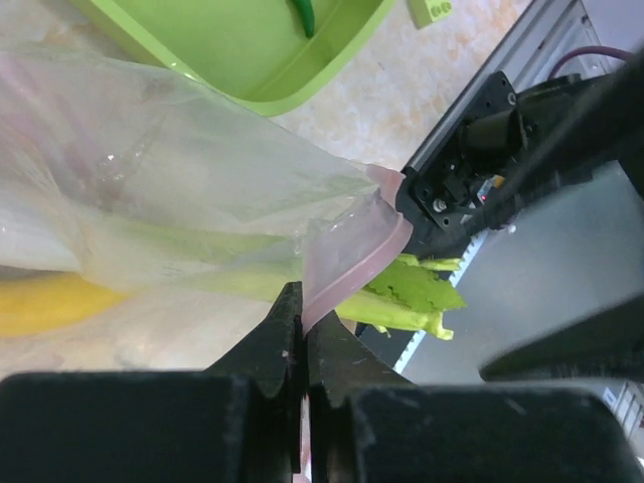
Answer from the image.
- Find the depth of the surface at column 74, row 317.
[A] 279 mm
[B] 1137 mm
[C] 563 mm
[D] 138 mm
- A
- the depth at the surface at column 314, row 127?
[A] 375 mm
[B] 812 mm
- A
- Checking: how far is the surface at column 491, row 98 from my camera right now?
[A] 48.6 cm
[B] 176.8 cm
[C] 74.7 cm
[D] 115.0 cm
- A
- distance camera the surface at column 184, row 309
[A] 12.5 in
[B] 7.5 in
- A
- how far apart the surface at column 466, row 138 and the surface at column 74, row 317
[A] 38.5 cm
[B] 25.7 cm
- A
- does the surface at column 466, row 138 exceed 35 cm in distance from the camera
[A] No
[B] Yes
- B
